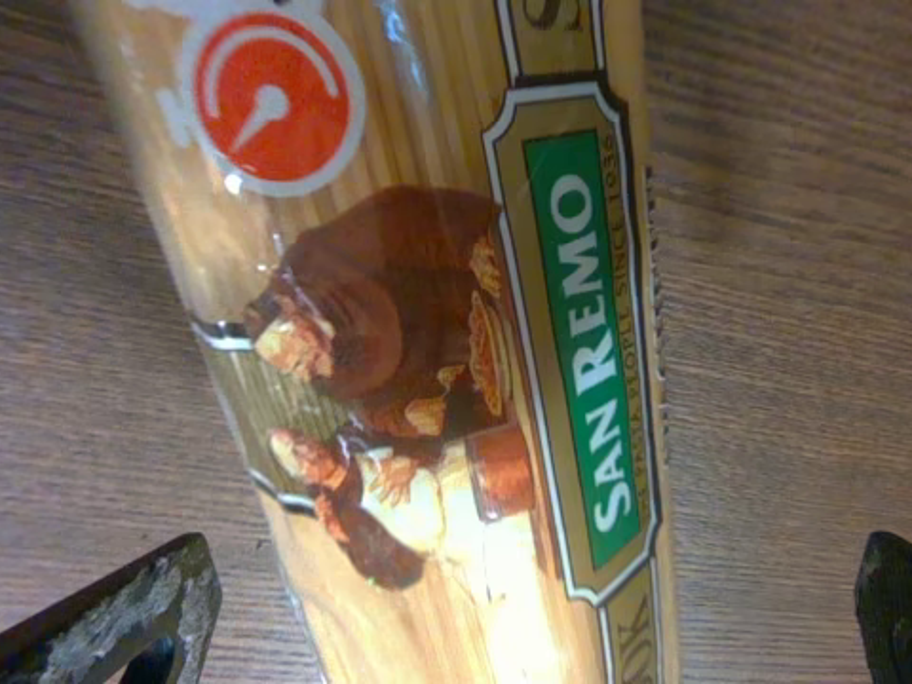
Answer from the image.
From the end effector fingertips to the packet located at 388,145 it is 64mm.
